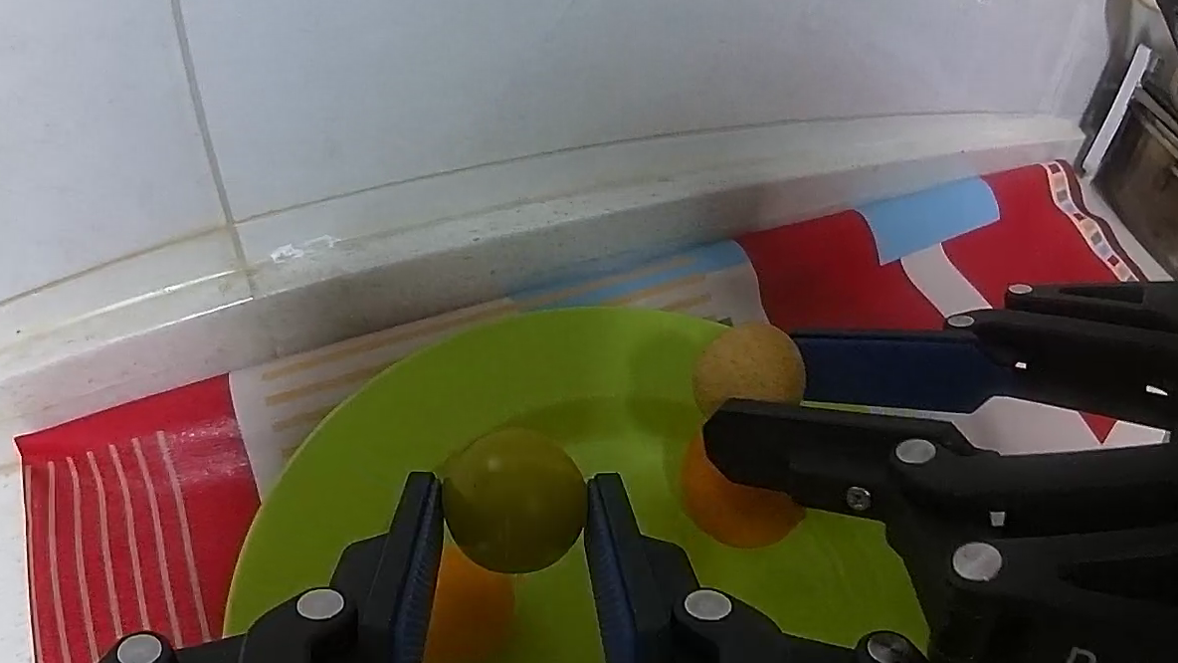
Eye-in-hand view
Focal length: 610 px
Do you know how wide the green round fruit @ [513, 499] is? Give it in mm. Leave out the unit.
27
Camera-to-tan fruit @ [747, 369] range? Give it in mm. Leave out the unit.
129
Measure the straight-line distance from the green round fruit @ [513, 499] to the lime-green plate @ [362, 457]. Give it in mm. Leave out the unit.
75
